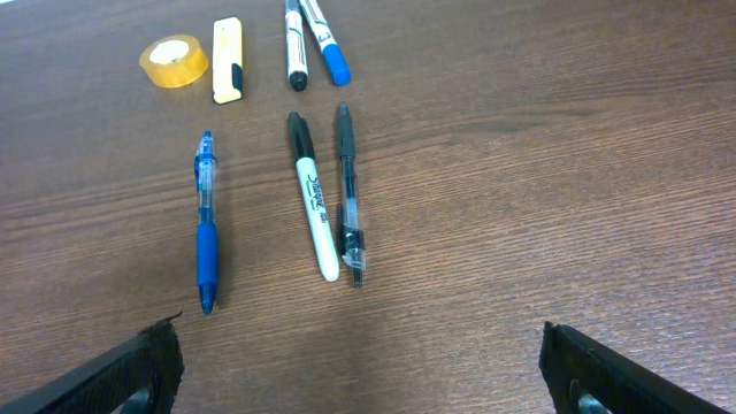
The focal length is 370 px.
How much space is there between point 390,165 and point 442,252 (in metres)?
0.072

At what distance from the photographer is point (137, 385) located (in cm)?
7.7

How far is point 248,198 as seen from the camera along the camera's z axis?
0.251m

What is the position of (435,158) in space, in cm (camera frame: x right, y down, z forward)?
(4.7, -3.1, 24.7)

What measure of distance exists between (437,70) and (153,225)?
0.780 ft

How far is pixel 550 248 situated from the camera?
0.660 ft

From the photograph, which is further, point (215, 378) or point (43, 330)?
point (43, 330)

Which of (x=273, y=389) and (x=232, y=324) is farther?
(x=232, y=324)

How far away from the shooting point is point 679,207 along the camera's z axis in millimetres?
203

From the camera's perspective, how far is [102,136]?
311 mm

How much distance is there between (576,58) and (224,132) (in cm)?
27.5

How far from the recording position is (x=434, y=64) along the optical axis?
0.299 meters

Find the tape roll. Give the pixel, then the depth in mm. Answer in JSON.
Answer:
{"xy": [174, 60], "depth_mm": 323}

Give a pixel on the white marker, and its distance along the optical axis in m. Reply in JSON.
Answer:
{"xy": [312, 207], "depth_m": 0.225}

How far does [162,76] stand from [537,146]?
12.32 inches

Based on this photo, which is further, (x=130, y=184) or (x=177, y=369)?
(x=130, y=184)

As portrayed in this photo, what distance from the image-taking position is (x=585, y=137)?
0.782ft

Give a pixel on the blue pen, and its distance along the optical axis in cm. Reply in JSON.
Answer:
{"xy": [205, 224], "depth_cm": 22.9}

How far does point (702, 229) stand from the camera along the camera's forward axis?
194 mm

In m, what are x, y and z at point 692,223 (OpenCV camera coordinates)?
(0.175, 0.010, 0.197)
